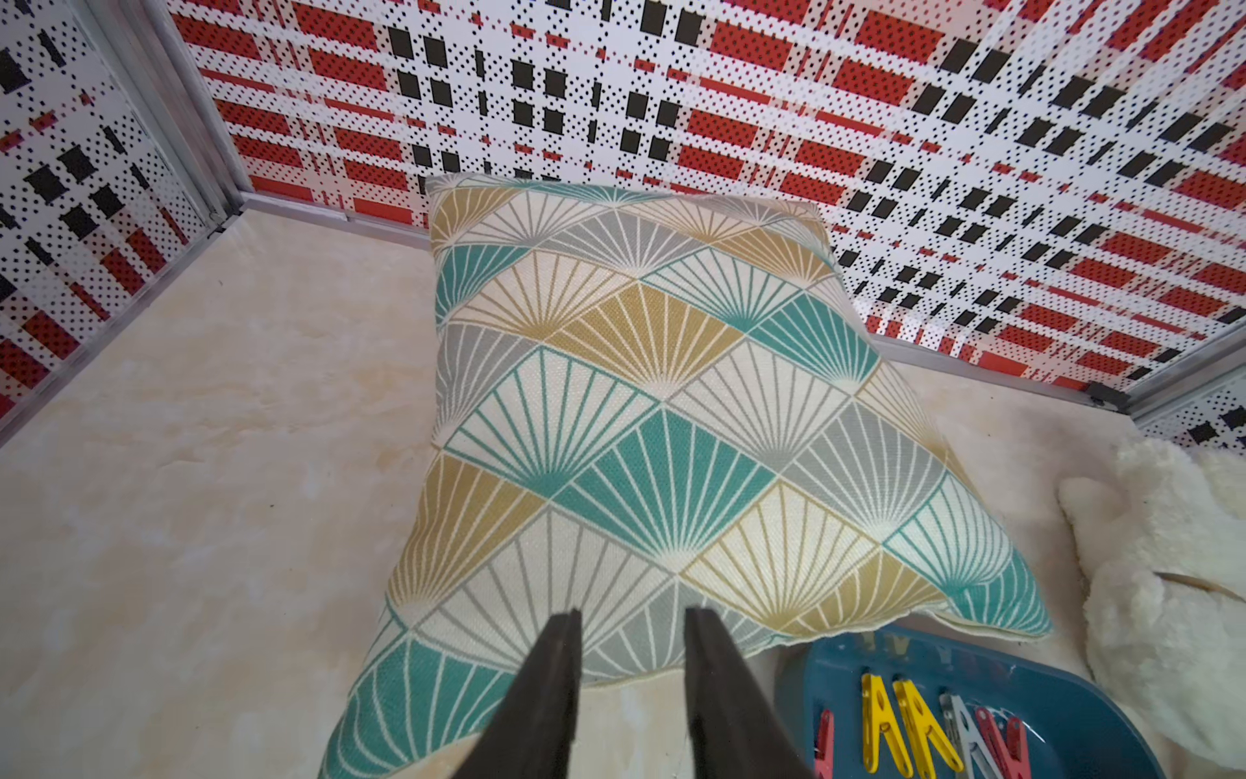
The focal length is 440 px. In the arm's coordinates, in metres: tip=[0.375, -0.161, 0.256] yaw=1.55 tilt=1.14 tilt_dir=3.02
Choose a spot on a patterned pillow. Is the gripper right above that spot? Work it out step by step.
Patterned pillow: pixel (685, 442)
Spot straight below the gripper: (546, 710)
Offset right in the image ≈ 0.051 m
Offset up in the image ≈ 0.101 m
Image right, in the arm's axes = (cos(yaw), sin(yaw)) = (cos(1.55), sin(1.55)) = (0.021, 1.000)
Image up, in the arm's axes = (-sin(yaw), cos(yaw)) = (-1.000, 0.021)
Move = offset right · image right + offset up · image up = 0.051 · (0.021, 1.000) + 0.101 · (-1.000, 0.021) = (-0.100, 0.053) m
Goal = tip + move = (0.375, -0.161) + (-0.100, 0.053) = (0.275, -0.108) m
Length of the move = √((-0.100)² + 0.053²) = 0.113 m
Lined up (within 0.02 m)? 0.113 ≥ 0.02, so no
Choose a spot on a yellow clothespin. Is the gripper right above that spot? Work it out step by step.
Yellow clothespin: pixel (880, 723)
Spot straight below the gripper: (546, 710)
Offset right in the image ≈ 0.237 m
Offset up in the image ≈ -0.007 m
Image right, in the arm's axes = (cos(yaw), sin(yaw)) = (cos(1.55), sin(1.55)) = (0.021, 1.000)
Image up, in the arm's axes = (-sin(yaw), cos(yaw)) = (-1.000, 0.021)
Move = offset right · image right + offset up · image up = 0.237 · (0.021, 1.000) + (-0.007) · (-1.000, 0.021) = (0.012, 0.237) m
Goal = tip + move = (0.375, -0.161) + (0.012, 0.237) = (0.387, 0.076) m
Length of the move = √(0.012² + 0.237²) = 0.237 m
Lined up (within 0.02 m)? 0.237 ≥ 0.02, so no
